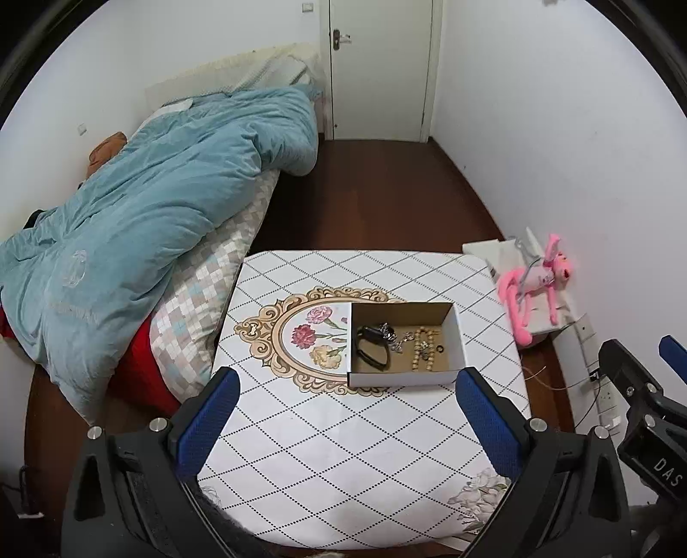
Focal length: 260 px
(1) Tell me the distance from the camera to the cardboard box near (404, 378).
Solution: 14.2 inches
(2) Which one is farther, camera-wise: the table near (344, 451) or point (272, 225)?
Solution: point (272, 225)
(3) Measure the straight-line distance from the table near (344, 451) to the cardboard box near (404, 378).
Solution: 5.6 inches
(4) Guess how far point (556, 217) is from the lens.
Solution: 29.0 inches
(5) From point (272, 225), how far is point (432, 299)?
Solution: 41.8 inches
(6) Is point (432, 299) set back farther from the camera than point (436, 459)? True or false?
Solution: true
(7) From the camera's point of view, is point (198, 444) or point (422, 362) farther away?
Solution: point (422, 362)
